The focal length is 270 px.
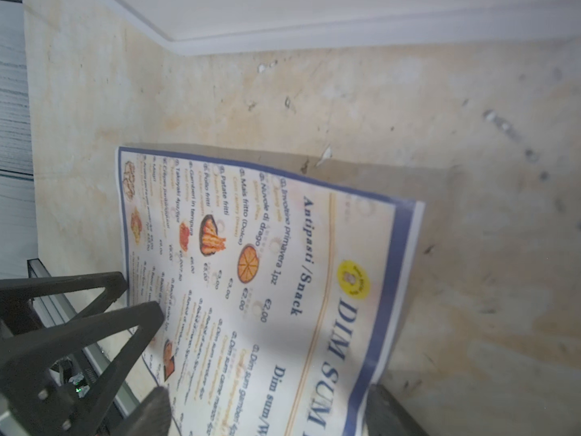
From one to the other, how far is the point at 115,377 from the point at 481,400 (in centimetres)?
16.0

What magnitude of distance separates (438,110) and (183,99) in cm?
12.3

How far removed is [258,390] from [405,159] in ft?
0.362

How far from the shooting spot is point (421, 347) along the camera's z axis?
0.278 ft

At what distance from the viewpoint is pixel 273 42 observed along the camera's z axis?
0.107 metres

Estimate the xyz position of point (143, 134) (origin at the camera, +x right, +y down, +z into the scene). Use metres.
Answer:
(-0.098, -0.051, 0.175)

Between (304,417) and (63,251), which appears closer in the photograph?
(304,417)

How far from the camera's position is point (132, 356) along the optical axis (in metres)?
0.140

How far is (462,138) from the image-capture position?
7.6 cm

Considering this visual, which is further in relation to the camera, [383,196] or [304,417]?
[304,417]

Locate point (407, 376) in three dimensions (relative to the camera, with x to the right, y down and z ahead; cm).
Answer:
(3.7, 4.8, 8.7)

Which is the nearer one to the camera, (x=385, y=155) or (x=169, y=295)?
(x=385, y=155)

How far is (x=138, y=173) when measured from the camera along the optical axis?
18.0cm

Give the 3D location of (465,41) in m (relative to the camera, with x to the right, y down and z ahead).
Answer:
(0.043, -0.041, 0.075)

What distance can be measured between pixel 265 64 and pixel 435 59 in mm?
62

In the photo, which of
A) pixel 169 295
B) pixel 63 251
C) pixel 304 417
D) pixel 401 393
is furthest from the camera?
pixel 63 251

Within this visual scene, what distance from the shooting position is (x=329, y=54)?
9.6 centimetres

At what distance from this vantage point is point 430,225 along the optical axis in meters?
0.082

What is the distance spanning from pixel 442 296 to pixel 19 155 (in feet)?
1.800

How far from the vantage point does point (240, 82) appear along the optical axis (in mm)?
121

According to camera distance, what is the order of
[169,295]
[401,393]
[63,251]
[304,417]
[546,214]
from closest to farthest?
[546,214], [401,393], [304,417], [169,295], [63,251]

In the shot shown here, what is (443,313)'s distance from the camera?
0.266 feet

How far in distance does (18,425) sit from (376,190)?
163 millimetres
